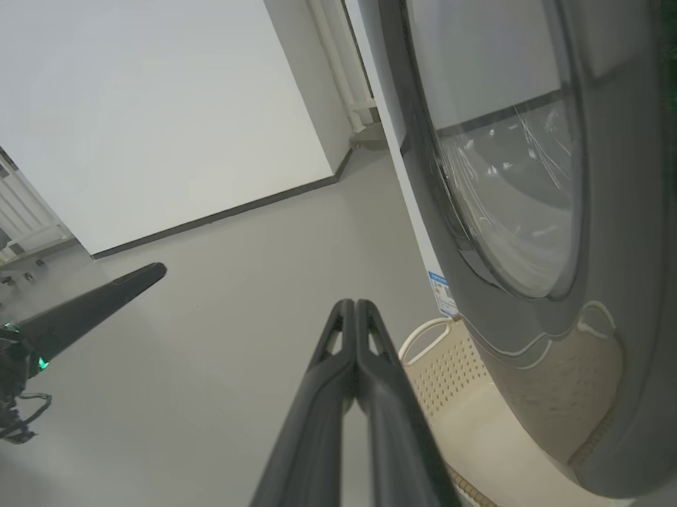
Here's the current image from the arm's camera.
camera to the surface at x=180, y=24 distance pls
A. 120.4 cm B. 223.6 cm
A
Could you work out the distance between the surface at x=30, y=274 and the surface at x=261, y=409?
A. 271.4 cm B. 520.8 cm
A
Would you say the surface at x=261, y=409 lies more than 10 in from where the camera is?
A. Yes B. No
A
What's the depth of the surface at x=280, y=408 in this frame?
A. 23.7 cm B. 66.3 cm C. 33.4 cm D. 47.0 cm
B
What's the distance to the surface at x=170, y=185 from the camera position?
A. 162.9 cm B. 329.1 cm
A
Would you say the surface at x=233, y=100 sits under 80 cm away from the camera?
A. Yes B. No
B
